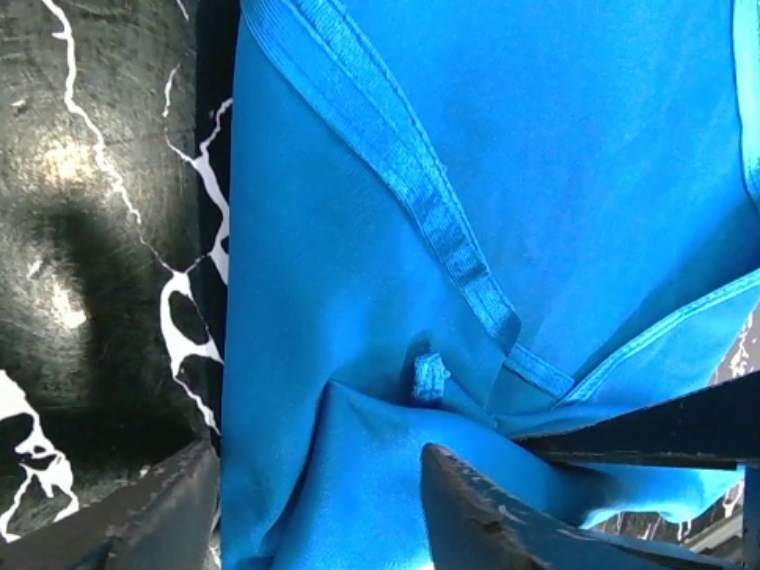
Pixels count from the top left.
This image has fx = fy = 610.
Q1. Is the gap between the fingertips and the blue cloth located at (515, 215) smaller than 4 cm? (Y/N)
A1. N

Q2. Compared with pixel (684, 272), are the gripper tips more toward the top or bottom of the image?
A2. bottom

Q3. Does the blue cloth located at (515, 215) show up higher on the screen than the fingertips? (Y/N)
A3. Y

